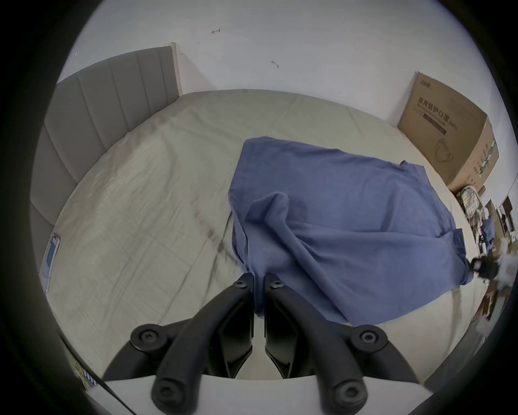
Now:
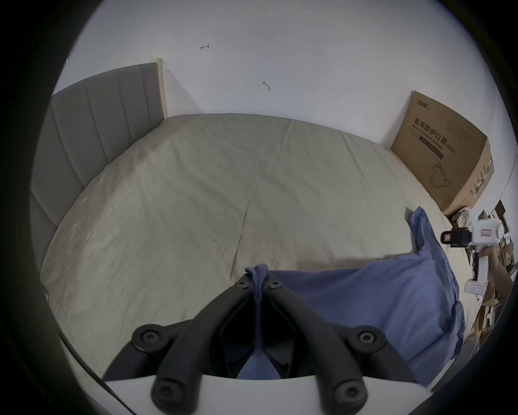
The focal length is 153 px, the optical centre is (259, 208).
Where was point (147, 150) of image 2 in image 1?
[167, 117]
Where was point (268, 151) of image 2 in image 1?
[277, 113]
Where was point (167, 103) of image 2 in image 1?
[182, 82]
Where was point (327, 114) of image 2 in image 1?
[333, 90]
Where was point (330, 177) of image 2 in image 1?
[332, 132]
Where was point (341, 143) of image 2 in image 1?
[345, 113]
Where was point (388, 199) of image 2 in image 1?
[388, 156]
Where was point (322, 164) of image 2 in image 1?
[326, 124]
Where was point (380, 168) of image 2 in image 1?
[382, 135]
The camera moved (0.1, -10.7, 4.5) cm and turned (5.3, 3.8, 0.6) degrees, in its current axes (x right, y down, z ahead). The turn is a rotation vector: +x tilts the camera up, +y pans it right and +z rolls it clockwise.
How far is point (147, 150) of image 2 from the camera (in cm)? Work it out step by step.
Same point in image 1: (167, 117)
Lens distortion: too large to triangulate
Depth ≈ 41.2 cm
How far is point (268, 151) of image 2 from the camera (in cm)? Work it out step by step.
Same point in image 1: (277, 113)
Lens distortion: too large to triangulate
Depth ≈ 43.2 cm
